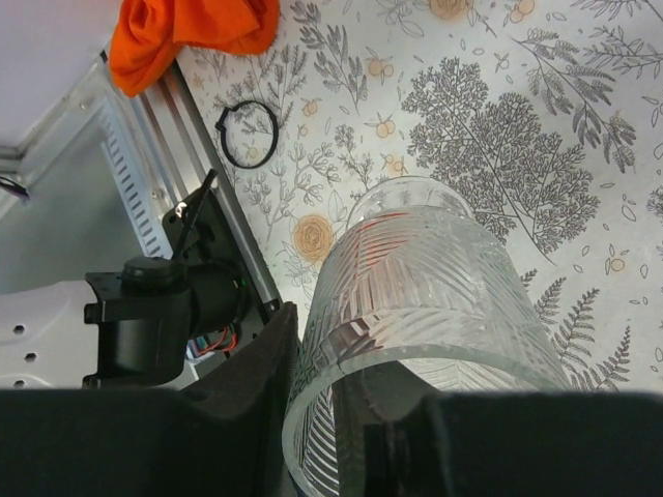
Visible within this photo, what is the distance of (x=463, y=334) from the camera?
0.307 ft

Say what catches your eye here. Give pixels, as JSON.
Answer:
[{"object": "ribbed clear wine glass", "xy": [412, 280]}]

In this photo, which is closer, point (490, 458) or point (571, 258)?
point (490, 458)

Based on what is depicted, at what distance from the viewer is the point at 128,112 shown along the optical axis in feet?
1.539

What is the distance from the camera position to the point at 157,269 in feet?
1.006

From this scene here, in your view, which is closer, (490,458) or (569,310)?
(490,458)

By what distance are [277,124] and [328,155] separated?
0.057 m

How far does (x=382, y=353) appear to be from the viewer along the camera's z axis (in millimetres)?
91

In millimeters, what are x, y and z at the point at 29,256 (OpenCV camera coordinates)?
(-402, 10, 579)

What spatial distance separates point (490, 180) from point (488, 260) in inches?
7.96

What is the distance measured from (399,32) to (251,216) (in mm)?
195

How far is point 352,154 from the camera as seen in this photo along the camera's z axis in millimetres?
357

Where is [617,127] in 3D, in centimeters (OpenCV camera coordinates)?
(17.3, -7.3, 27.5)

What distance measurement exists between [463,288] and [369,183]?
9.87 inches

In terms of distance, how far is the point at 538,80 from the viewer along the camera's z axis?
11.52 inches

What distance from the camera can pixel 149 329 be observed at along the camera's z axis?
29.5 centimetres

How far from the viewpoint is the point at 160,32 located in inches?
15.05

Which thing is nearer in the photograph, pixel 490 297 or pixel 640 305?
pixel 490 297
